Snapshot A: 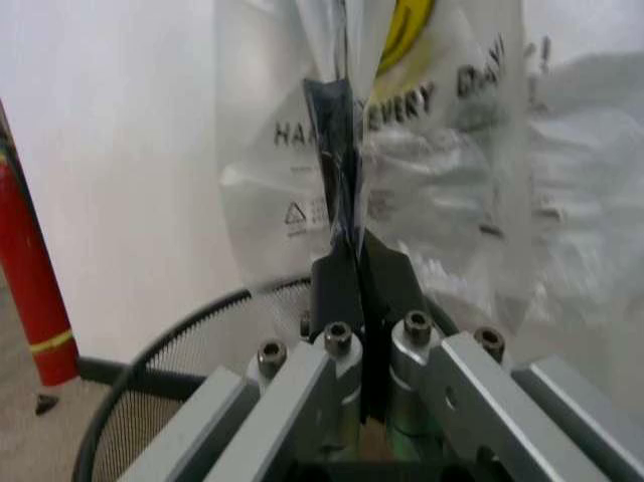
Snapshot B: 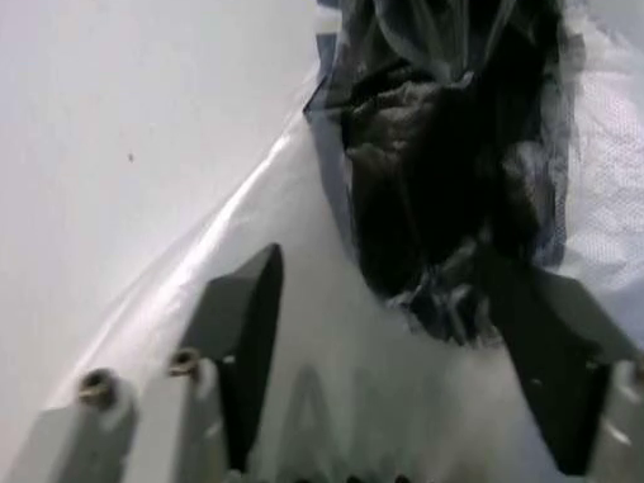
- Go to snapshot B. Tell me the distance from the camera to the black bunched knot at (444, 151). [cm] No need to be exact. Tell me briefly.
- 10 centimetres or so.
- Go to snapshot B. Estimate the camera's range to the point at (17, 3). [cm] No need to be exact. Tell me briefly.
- That's 19 centimetres.
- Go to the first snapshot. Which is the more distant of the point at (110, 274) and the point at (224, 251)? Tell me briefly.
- The point at (110, 274) is deeper.
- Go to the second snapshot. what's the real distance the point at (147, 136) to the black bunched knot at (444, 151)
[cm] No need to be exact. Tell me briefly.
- approx 13 centimetres
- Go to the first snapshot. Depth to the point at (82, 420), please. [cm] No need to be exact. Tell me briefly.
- 69 centimetres or so.
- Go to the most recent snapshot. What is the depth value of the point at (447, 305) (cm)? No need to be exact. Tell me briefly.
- About 11 centimetres.
